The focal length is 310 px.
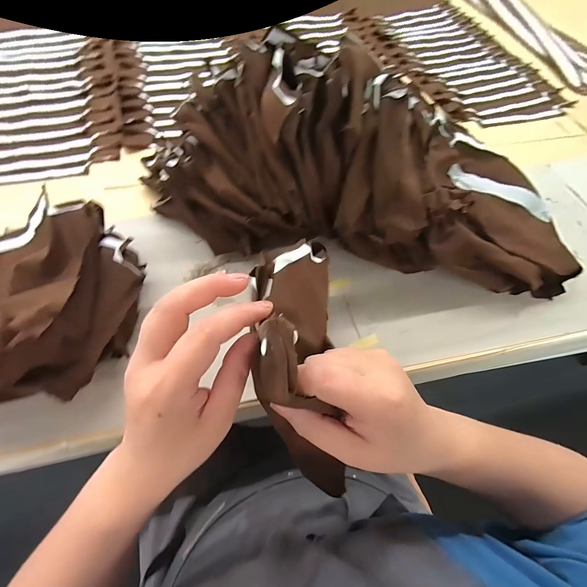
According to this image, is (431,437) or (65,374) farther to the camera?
(65,374)

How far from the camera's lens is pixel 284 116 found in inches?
14.20

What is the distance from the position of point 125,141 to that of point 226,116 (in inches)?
12.25

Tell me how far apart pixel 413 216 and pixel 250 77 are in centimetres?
27.7

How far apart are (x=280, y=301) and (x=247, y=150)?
0.848 ft

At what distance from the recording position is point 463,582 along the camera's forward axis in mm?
190

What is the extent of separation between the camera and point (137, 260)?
0.49m

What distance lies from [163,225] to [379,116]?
377 millimetres

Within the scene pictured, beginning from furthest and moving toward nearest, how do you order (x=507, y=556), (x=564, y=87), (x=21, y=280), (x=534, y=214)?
1. (x=564, y=87)
2. (x=534, y=214)
3. (x=21, y=280)
4. (x=507, y=556)

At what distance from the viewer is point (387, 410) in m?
0.17

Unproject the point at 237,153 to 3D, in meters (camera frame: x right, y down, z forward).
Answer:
(-0.085, -0.202, 0.455)

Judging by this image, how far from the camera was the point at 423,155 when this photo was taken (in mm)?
465

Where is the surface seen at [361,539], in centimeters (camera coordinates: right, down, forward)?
(5.1, 18.9, 22.8)

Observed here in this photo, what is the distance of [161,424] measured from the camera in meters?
0.16

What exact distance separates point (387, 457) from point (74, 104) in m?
0.92

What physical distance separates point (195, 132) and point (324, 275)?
0.28 metres

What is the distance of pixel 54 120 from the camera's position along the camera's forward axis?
0.66m

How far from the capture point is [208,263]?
0.50 m

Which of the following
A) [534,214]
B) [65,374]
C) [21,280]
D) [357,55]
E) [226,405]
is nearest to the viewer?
[226,405]

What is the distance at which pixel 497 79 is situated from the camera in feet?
2.88

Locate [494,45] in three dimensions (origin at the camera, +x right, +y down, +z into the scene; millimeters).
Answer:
(560, -695, 947)

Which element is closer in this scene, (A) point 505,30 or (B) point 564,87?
(B) point 564,87

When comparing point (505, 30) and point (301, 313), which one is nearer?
point (301, 313)
